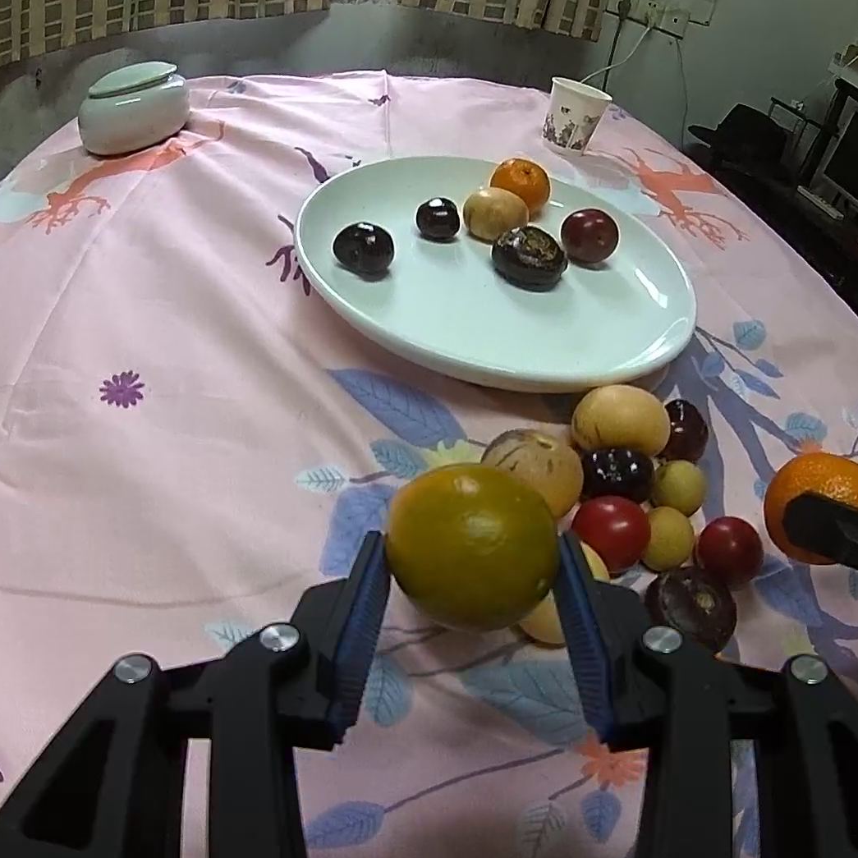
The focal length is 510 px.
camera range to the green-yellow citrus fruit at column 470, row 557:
10.0 centimeters
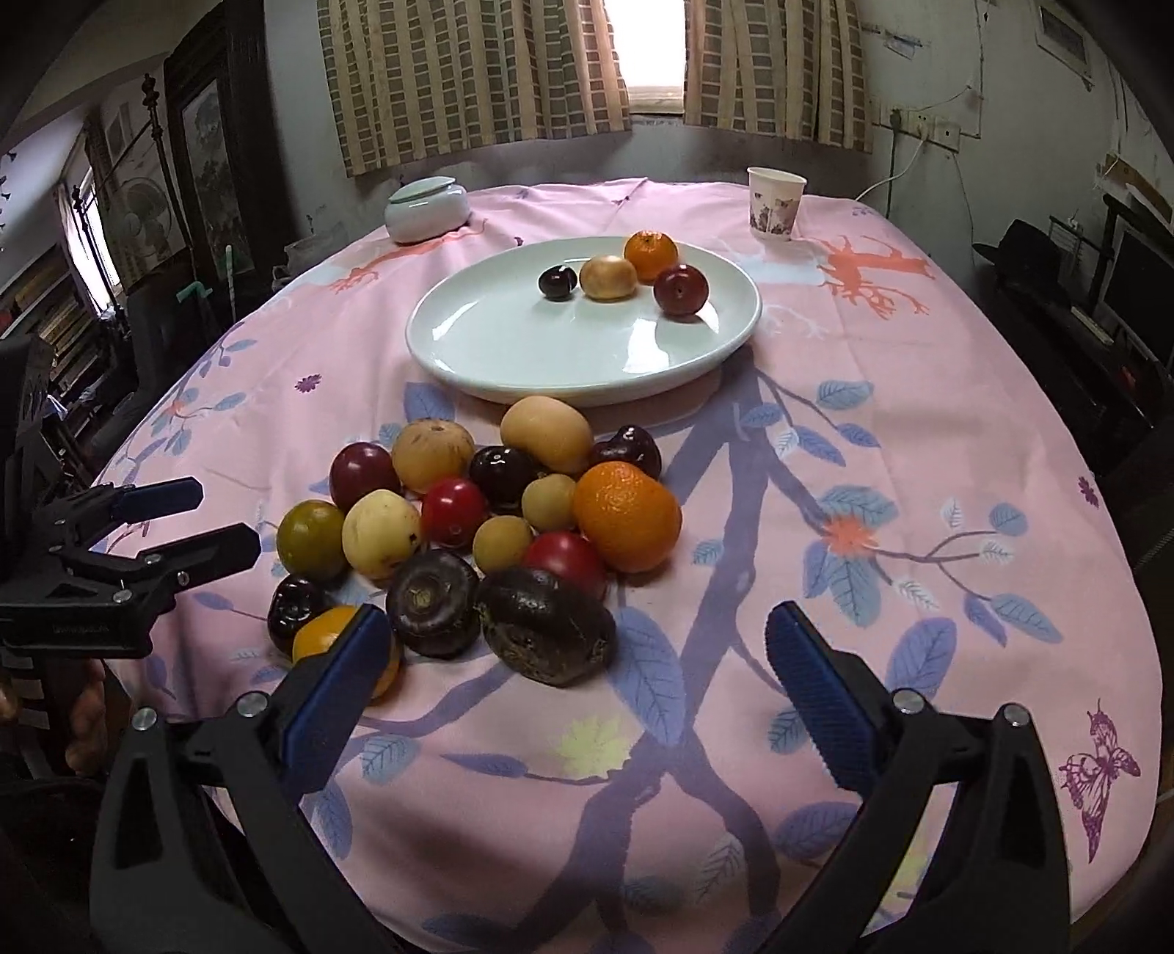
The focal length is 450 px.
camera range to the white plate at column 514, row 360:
29.7 centimeters
